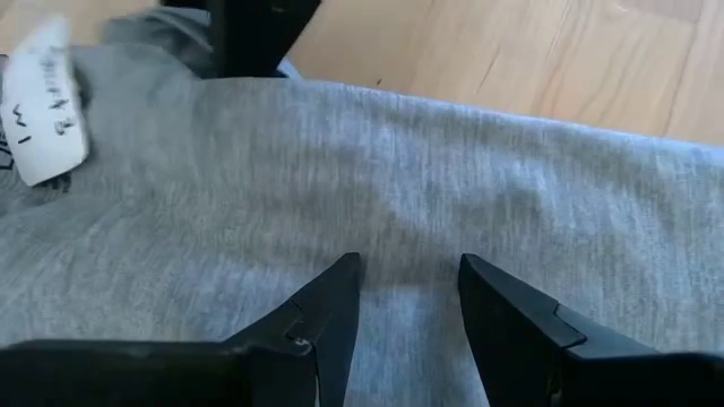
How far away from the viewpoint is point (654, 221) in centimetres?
10.9

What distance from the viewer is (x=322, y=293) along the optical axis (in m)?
0.077

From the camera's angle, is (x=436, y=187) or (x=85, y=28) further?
(x=85, y=28)

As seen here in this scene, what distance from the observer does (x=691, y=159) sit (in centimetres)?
11.3

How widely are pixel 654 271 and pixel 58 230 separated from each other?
18.0 centimetres

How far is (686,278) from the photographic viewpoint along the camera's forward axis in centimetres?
10.6

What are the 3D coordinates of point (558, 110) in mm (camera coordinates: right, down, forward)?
(72, -36, 135)

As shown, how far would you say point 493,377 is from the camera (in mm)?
80

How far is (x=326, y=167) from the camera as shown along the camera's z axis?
11.3 cm

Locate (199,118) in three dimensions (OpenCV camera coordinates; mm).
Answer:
(-54, -29, 118)

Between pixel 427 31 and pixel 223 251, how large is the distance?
0.114 meters

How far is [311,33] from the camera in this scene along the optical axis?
0.148 meters

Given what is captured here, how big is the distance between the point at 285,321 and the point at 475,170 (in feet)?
0.249

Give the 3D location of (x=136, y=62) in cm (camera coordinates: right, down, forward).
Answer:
(-7.9, -5.0, 12.5)

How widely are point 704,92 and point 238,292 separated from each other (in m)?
0.177

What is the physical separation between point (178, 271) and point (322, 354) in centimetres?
6.9

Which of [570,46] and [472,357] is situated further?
[570,46]

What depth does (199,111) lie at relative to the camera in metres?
0.119

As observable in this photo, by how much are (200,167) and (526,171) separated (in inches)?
4.03

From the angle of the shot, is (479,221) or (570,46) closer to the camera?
(479,221)

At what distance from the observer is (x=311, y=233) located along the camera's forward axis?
0.112 metres
